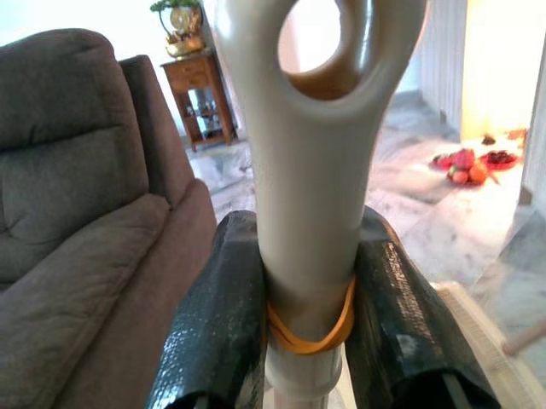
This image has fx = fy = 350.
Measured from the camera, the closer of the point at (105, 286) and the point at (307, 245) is the point at (307, 245).
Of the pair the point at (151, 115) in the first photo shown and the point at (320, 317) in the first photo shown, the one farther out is the point at (151, 115) in the first photo shown.
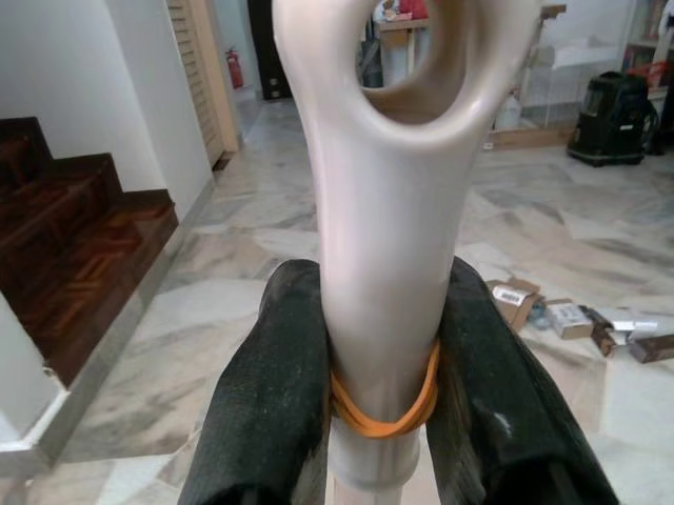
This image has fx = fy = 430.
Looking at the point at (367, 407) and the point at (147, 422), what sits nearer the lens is the point at (367, 407).
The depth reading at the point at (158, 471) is 36 in.
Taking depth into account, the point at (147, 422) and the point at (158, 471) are 6 in apart.
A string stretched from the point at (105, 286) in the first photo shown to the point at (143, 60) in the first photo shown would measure 24 in.
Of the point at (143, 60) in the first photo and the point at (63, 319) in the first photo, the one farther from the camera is the point at (143, 60) in the first photo.
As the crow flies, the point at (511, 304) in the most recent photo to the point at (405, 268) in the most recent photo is 49 in.
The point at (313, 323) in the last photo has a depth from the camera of 3 in.
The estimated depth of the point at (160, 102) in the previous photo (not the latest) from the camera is 37 in.
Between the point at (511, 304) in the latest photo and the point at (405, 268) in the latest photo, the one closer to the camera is the point at (405, 268) in the latest photo.
